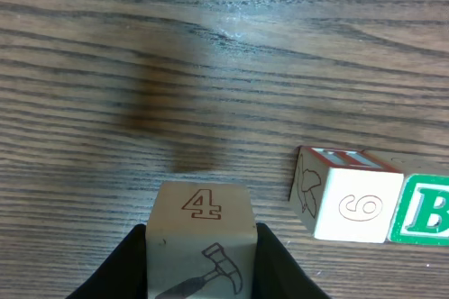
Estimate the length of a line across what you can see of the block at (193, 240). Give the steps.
True span ≈ 3.0 cm
Endpoints: (146, 240), (256, 240)
Apparent span = 256 - 146 = 110 px
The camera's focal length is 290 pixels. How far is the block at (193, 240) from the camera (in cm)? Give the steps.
Depth = focal length · true span / apparent span = 290 · 3.0 / 110 = 7.9 cm
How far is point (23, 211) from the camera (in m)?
0.14
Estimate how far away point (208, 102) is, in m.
0.13
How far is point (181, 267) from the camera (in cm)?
8.0
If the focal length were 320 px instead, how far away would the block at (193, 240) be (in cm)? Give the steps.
Depth = focal length · true span / apparent span = 320 · 3.0 / 110 = 8.7 cm
